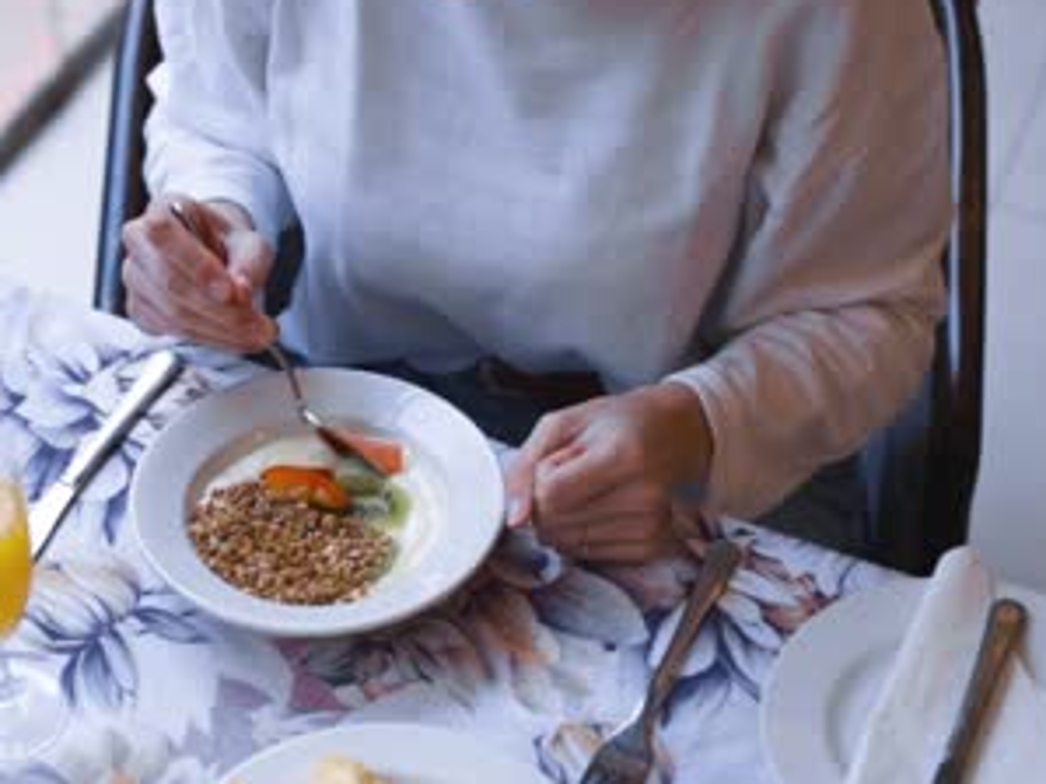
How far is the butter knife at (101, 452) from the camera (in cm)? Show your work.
Opposite edges: (176, 350), (31, 540)
Real size across the line of sight ≈ 16.0 cm
Size in pixels = sqrt((176 - 31)^2 + (540 - 350)^2) = 239 px
Focal length ≈ 1700 px
Distance from the camera = focal length * real size / size in pixels = 1700 * 16.0 / 239 = 113.8 cm
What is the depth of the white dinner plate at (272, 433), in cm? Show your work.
Opposite edges: (129, 501), (505, 501)
Real size across the line of sight ≈ 24.7 cm
Size in pixels = 505 - 129 = 376 px
Distance from the camera = focal length * real size / size in pixels = 1700 * 24.7 / 376 = 111.7 cm
